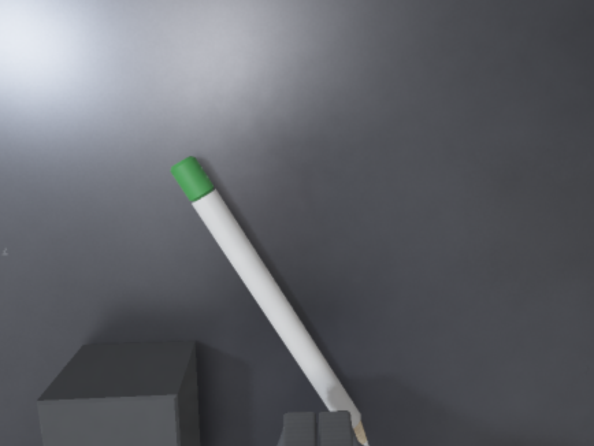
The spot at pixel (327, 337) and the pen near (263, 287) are 1.3 inches apart.
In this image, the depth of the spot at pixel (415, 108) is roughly 5.2 inches.
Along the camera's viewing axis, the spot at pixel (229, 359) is 5.9 inches out.
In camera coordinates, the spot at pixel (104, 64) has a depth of 4.9 inches.
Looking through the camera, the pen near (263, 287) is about 5.3 inches away.
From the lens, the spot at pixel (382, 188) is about 5.5 inches away.
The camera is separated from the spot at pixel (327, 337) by 5.9 inches.
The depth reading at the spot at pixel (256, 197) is 5.4 inches.
